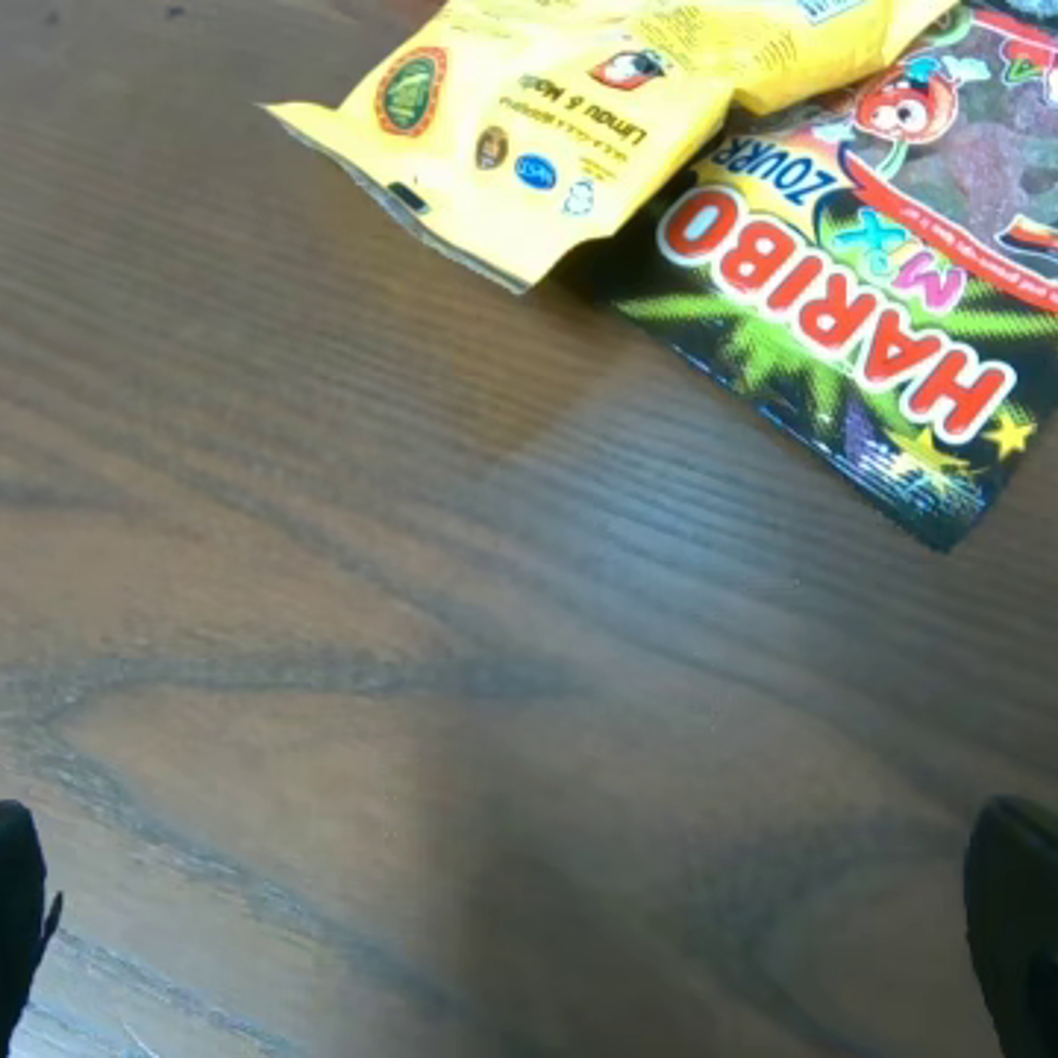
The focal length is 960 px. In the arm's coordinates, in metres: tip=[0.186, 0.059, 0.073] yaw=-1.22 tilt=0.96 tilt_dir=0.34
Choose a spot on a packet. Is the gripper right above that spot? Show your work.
Packet: at (542, 104)
Spot straight below the gripper: (483, 968)
Gap right in the picture ≈ 0.011 m
Gap up in the picture ≈ 0.178 m
Picture right, in the arm's axes = (cos(yaw), sin(yaw)) = (cos(-1.22), sin(-1.22)) = (0.344, -0.939)
Picture up, in the arm's axes = (-sin(yaw), cos(yaw)) = (0.939, 0.344)
Move = gap right * picture right + gap up * picture up = 0.011 * (0.344, -0.939) + 0.178 * (0.939, 0.344) = (0.171, 0.051) m
Goal = tip + move = (0.186, 0.059) + (0.171, 0.051) = (0.357, 0.110) m
Distance to move = sqrt(0.171^2 + 0.051^2) = 0.178 m
Lined up (within 0.02 m)? 0.178 >= 0.02, so no
